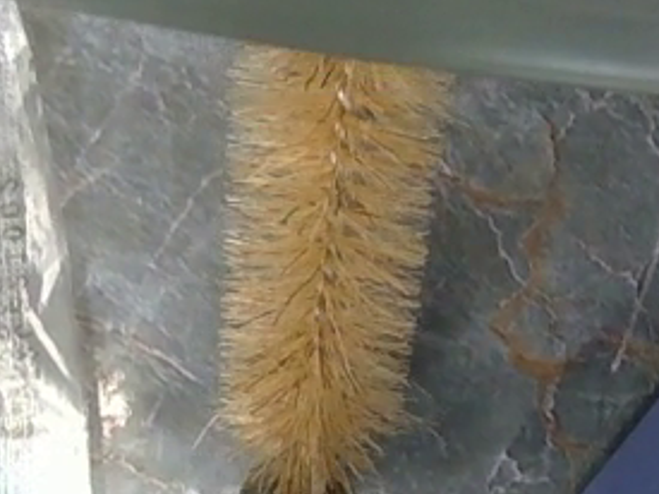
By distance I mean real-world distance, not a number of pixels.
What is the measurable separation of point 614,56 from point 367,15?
0.061 feet

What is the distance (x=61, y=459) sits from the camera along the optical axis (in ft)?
0.472

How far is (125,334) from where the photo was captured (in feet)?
0.464

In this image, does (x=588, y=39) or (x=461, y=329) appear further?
(x=461, y=329)

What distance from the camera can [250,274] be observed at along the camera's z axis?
0.132 metres

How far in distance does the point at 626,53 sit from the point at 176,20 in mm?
33

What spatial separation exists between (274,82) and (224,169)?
0.058 feet

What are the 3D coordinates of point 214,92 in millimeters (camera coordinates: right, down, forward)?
(-16, -21, 131)

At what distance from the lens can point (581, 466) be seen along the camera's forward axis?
0.509ft

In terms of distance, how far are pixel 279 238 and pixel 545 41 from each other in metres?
0.062

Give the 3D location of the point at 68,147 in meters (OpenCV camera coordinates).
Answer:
(-0.036, -0.014, 0.132)

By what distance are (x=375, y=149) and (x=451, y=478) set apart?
0.062m

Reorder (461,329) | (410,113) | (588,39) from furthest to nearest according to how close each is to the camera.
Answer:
(461,329) → (410,113) → (588,39)

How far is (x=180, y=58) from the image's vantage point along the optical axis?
13.0 cm

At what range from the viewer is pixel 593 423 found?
0.502 ft

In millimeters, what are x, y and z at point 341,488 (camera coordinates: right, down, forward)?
(2, 35, 132)

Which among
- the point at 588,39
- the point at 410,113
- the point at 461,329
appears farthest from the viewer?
the point at 461,329

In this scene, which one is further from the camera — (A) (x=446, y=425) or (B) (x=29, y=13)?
(A) (x=446, y=425)

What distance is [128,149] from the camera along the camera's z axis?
0.133 meters

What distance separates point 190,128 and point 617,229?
0.065 meters

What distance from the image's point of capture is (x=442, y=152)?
13.6 cm

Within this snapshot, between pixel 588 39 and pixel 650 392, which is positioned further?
pixel 650 392

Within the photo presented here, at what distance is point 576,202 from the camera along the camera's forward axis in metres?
0.141
